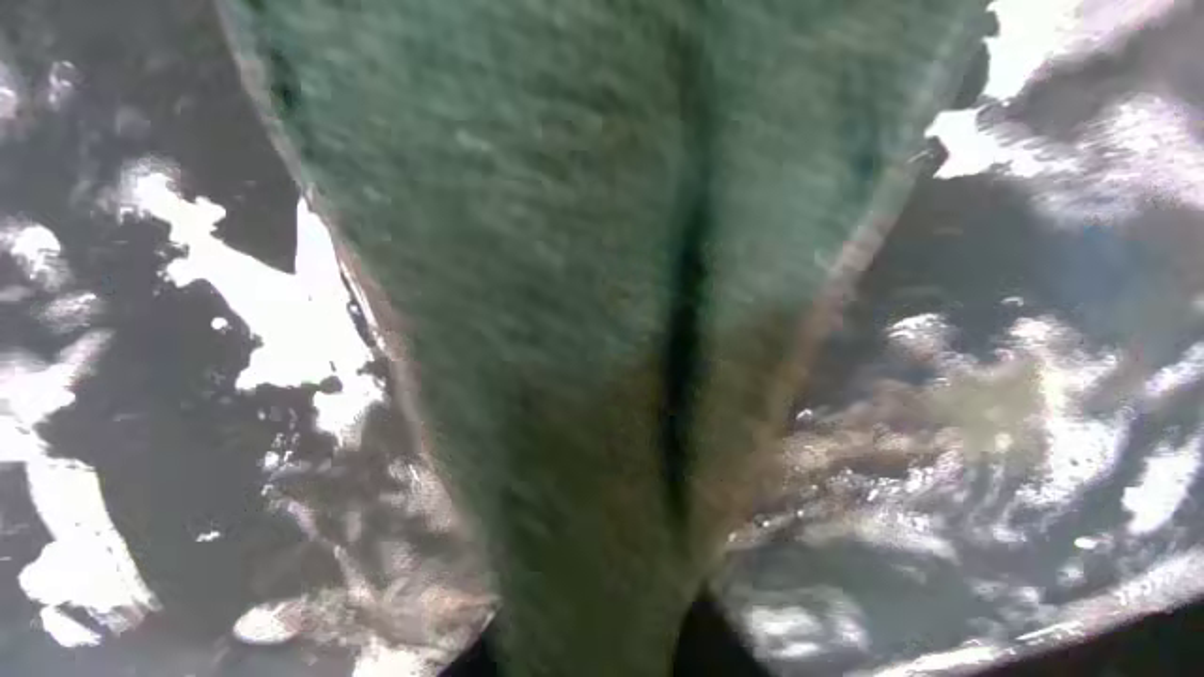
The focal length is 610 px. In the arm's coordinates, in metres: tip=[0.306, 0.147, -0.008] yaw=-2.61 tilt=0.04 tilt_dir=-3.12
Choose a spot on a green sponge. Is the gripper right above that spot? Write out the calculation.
Green sponge: pixel (602, 283)
Going straight down, the gripper lands at: (597, 556)
Gap right in the picture ≈ 0.000 m
Gap up in the picture ≈ 0.046 m
Picture right, in the arm's axes = (cos(yaw), sin(yaw)) = (cos(-2.61), sin(-2.61)) = (-0.862, -0.507)
Picture up, in the arm's axes = (-sin(yaw), cos(yaw)) = (0.507, -0.862)
Move = gap right × picture right + gap up × picture up = 0.000 × (-0.862, -0.507) + 0.046 × (0.507, -0.862) = (0.023, -0.040) m
Goal = tip + move = (0.306, 0.147) + (0.023, -0.040) = (0.329, 0.107) m
Length of the move = √(0.023² + (-0.040)²) = 0.046 m
Lined up (within 0.02 m)? 0.046 ≥ 0.02, so no
